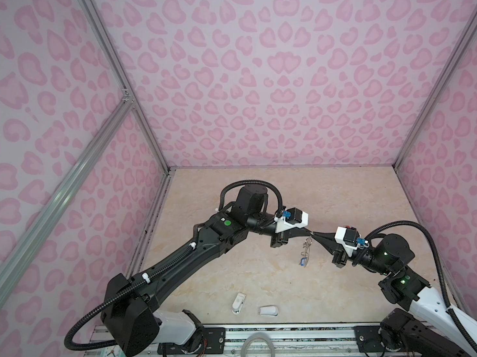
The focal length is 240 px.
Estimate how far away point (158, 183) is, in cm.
121.8
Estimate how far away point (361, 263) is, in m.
0.61
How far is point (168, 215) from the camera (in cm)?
106.0
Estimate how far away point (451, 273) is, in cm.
92.6
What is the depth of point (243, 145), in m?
1.16
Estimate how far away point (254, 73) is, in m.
0.91
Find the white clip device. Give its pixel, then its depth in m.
(238, 304), 0.784 m
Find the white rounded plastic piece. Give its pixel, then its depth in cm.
(267, 310), 78.6 cm
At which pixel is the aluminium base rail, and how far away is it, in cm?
(298, 345), 74.4 cm
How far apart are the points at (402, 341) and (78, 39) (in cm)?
124.3
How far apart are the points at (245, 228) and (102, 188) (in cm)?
57.7
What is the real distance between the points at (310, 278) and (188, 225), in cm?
54.0
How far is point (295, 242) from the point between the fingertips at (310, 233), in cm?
5.1
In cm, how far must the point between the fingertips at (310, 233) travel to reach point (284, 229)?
10.5
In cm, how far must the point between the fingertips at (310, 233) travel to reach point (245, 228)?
19.4
